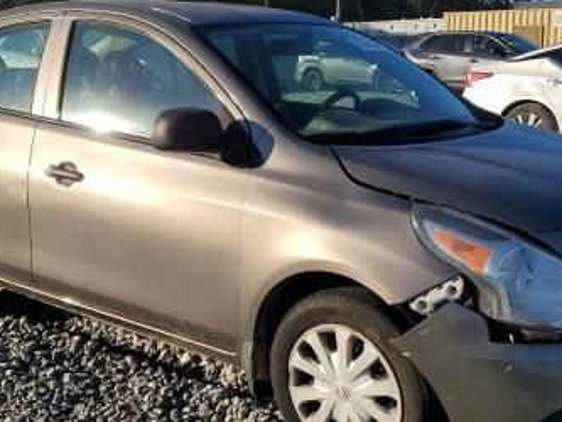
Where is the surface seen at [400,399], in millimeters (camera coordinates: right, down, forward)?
(400, 629, 2822)

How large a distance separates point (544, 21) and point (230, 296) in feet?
129

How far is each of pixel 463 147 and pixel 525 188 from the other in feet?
1.53

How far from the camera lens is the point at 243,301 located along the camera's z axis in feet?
10.5

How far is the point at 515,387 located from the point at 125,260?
171 cm

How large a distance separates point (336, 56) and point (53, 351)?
79.6 inches

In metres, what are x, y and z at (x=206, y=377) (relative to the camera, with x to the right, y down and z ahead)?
(-0.35, 0.78, 3.95)

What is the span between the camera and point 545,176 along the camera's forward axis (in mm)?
3144

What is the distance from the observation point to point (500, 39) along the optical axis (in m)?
16.7

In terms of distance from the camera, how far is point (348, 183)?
3.05m

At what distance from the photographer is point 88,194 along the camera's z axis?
12.0 feet

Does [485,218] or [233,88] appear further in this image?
[233,88]

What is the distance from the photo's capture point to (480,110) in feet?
13.7

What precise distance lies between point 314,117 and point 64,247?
1275 millimetres

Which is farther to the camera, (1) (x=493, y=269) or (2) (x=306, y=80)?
(2) (x=306, y=80)

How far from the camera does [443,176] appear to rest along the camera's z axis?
9.95 feet

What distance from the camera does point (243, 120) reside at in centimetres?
334

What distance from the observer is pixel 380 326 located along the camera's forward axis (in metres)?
2.82

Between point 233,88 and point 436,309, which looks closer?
point 436,309

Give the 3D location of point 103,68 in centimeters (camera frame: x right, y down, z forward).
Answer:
(-80, -64, 385)

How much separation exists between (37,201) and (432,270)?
197 centimetres
